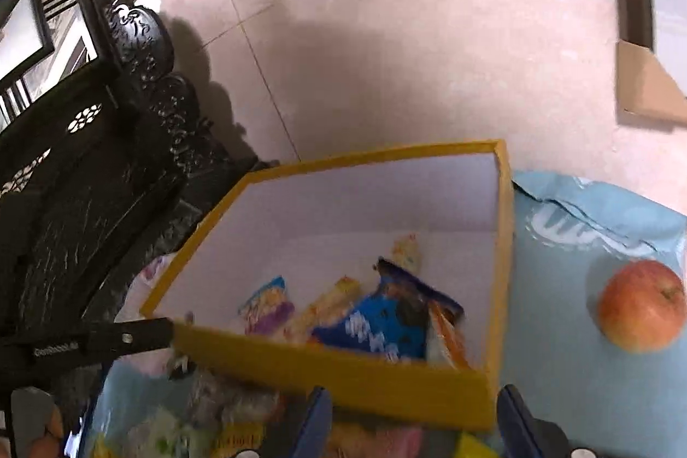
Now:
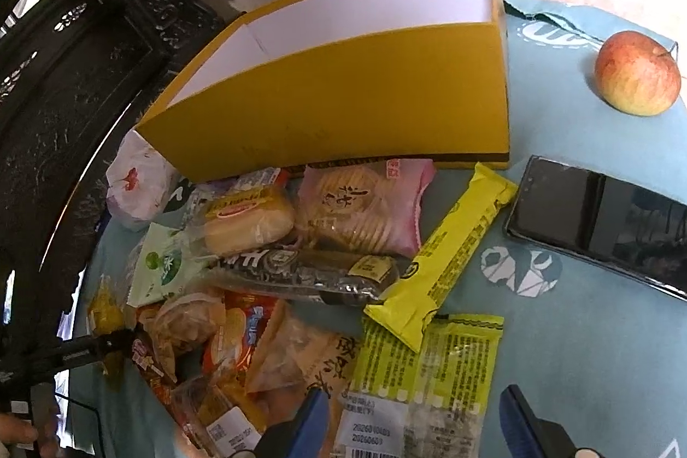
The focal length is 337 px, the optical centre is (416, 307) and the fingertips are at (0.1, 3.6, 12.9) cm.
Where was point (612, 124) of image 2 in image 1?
[610, 361]
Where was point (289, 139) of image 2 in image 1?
[287, 383]
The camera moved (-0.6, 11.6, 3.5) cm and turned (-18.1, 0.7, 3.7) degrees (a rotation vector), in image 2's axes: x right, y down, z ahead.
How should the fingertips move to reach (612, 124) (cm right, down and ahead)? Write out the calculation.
Same point in image 1: (610, 361)
Lens distortion: too large to triangulate
Depth by eye ≈ 21.9 cm
Right of the camera ≈ 16.6 cm
Down from the camera ≈ -15.5 cm
Offset = (right, down, depth) - fingertips = (16.6, -15.5, 21.9) - (0.1, 3.6, 12.9) = (16.5, -19.1, 9.0) cm
Is that point where the fingertips would close? no
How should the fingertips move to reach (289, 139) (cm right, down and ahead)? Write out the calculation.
Same point in image 1: (287, 383)
Lens distortion: too large to triangulate
Depth by eye ≈ 22.3 cm
Right of the camera ≈ -9.8 cm
Down from the camera ≈ -12.9 cm
Offset = (right, down, depth) - fingertips = (-9.8, -12.9, 22.3) - (0.1, 3.6, 12.9) = (-9.9, -16.5, 9.4) cm
Is that point where the fingertips would close? no
